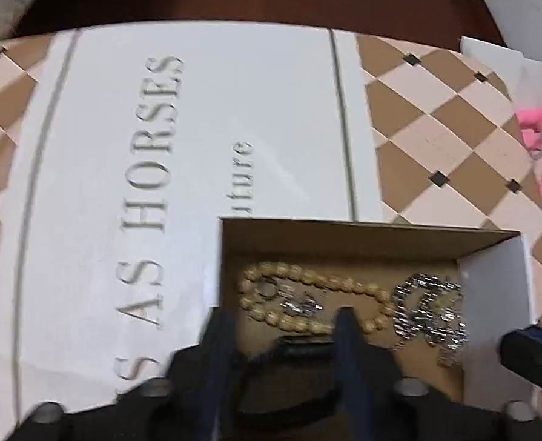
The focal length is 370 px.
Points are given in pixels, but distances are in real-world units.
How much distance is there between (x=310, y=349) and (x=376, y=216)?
107 mm

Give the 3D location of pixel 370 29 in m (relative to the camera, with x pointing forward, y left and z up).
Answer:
(0.913, -0.274, 0.531)

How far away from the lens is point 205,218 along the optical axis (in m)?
0.231

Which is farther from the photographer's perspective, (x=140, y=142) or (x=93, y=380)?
(x=140, y=142)

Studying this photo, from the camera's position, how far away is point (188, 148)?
0.799 feet

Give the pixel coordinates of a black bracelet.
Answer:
(283, 390)

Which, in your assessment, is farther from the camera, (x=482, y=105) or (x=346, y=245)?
(x=482, y=105)

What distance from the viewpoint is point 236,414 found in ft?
0.638

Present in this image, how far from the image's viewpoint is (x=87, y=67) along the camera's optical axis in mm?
254

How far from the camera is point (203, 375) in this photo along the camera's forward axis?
84 millimetres

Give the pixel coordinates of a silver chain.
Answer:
[429, 317]

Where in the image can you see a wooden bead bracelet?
(313, 281)

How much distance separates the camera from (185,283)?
0.217 metres

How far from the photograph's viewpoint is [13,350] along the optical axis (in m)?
0.187

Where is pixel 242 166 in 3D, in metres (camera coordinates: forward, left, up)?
(0.245, 0.019, 0.036)

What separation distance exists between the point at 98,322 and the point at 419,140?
263 mm

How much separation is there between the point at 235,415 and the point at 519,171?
11.93 inches

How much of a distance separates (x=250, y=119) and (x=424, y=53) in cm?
18.7

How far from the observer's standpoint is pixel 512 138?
290 millimetres

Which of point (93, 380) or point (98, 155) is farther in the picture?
point (98, 155)

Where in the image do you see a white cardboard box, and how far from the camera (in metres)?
(495, 287), 0.199 metres
